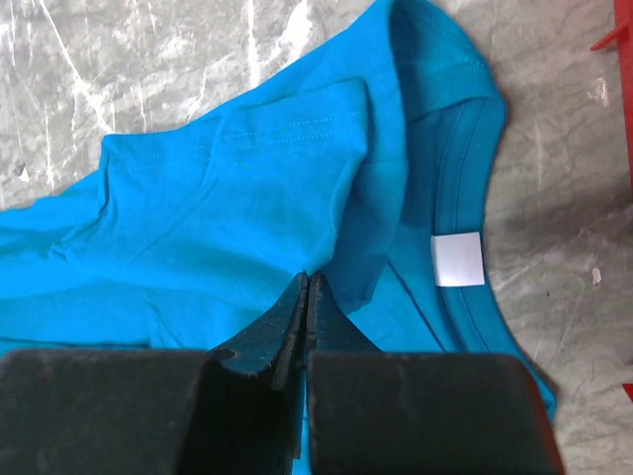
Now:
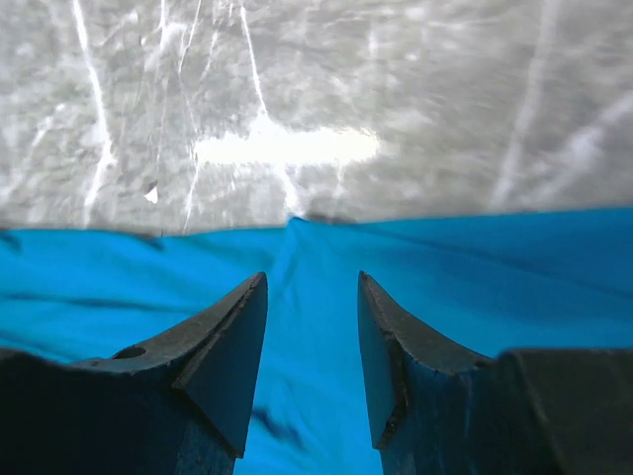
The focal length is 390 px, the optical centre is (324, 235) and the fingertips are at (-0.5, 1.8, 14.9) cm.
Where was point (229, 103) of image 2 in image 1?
[53, 78]
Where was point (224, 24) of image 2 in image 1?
[31, 14]
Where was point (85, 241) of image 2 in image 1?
out of view
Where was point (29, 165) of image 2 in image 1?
out of view
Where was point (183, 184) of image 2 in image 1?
[42, 158]
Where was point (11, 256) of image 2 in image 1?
out of view
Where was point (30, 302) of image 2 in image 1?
out of view
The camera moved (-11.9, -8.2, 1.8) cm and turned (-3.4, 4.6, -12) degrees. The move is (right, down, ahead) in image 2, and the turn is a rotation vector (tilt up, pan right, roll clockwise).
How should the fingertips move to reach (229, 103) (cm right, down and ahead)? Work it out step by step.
Match in image 1: (53, 78)
Lens distortion: small
Corrected for the turn = (53, 78) rotated by (3.4, -4.6, 12) degrees = (40, -22)
Shift in x = 40 - 229 = -189 px
Pixels from centre = 40 - 324 = -284 px
Depth = (focal length × move right - pixels from centre × move ahead) / shift = (390 × (-11.9) - (-284) × 1.8) / (-189) = (-4641 - (-511.2)) / (-189) = -4129.8 / (-189) = 21.9 cm
Right of the camera = (x - centre x) × depth / focal length = (229 - 324) × 21.9 / 390 = -5.3 cm
Down from the camera = (y - centre y) × depth / focal length = (103 - 235) × 21.9 / 390 = -7.4 cm
From the fingertips = (right, down, depth) - fingertips = (-5.3, -7.4, 21.9) - (-0.5, 1.8, 14.9) = (-4.8, -9.2, 7.0) cm
If I closed now, would that point be between the fingertips? no
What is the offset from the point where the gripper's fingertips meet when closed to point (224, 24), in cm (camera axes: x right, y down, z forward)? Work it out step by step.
Match in image 1: (31, 14)
Lens distortion: small
Corrected for the turn = (31, 14) rotated by (3.4, -4.6, 12) degrees = (27, -100)
Shift in x = 27 - 224 = -197 px
Pixels from centre = 27 - 324 = -297 px
Depth = (focal length × move right - pixels from centre × move ahead) / shift = (390 × (-11.9) - (-297) × 1.8) / (-197) = (-4641 - (-534.6)) / (-197) = -4106.4 / (-197) = 20.8 cm
Right of the camera ≈ -5.4 cm
Down from the camera ≈ -11.4 cm
From the fingertips = (right, down, depth) - fingertips = (-5.4, -11.4, 20.8) - (-0.5, 1.8, 14.9) = (-4.9, -13.2, 5.9) cm
If I closed now, would that point be between the fingertips? no
